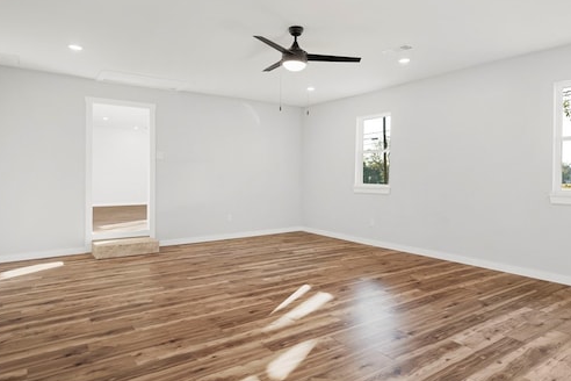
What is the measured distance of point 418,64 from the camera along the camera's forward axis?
4.97 meters

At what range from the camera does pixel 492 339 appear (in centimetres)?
278

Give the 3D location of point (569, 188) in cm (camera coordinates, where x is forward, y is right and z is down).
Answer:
(421, 326, -2)

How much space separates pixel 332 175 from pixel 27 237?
514 cm

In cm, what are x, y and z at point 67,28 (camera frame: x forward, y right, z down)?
(390, -223, -167)

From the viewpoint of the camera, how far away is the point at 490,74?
4.85 m

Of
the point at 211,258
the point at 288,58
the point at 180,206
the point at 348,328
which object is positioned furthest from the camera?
the point at 180,206

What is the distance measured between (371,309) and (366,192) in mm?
3594

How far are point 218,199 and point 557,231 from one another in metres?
5.30

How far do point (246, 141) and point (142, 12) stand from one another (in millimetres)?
4121

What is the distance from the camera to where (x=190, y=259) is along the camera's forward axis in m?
5.52

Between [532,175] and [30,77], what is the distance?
687 cm

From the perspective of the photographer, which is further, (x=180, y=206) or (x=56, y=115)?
(x=180, y=206)

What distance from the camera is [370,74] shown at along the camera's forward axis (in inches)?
217

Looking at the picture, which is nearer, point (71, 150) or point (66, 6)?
point (66, 6)

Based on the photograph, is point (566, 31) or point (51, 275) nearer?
point (566, 31)

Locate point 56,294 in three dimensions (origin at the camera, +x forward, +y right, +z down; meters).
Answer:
(3.93, -2.31, 1.04)

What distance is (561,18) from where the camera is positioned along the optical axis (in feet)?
11.2

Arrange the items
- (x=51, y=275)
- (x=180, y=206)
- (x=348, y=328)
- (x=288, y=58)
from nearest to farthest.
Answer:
(x=348, y=328) → (x=288, y=58) → (x=51, y=275) → (x=180, y=206)

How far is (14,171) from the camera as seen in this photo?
5.42 m

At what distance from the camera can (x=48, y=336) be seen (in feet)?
9.55

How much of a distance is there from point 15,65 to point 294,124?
16.0 feet

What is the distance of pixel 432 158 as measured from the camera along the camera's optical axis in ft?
18.5
